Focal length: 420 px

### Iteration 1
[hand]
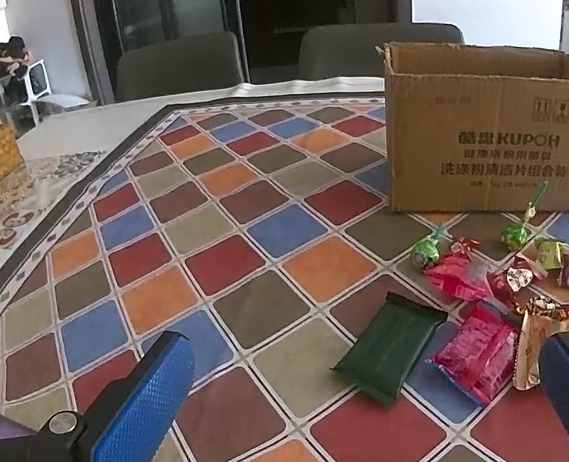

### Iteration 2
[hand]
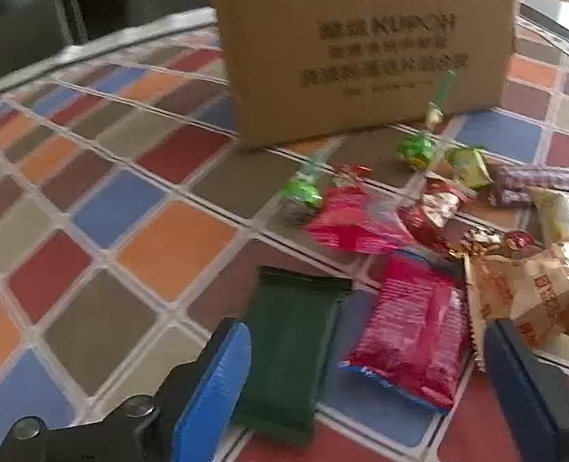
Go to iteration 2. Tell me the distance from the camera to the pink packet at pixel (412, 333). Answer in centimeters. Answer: 18.3
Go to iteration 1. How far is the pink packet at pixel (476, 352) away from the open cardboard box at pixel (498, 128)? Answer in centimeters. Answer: 20.9
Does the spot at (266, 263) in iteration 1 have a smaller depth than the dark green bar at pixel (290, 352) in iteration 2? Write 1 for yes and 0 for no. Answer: 0
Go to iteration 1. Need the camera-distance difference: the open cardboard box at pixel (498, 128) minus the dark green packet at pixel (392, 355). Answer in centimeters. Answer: 5.7
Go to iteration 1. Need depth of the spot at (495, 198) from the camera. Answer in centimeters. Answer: 38.8
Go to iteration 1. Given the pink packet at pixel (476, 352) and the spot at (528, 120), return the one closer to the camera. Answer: pink packet at pixel (476, 352)
